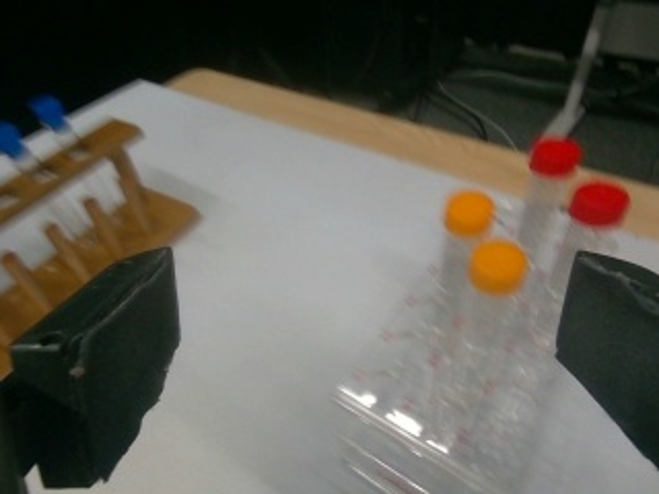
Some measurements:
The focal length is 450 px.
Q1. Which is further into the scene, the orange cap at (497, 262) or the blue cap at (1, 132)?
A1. blue cap

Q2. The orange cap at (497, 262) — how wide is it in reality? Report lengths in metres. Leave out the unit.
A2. 0.020

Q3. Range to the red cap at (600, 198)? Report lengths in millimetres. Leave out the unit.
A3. 179

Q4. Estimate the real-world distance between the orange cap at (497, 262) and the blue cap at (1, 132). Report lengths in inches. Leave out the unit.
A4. 11.7

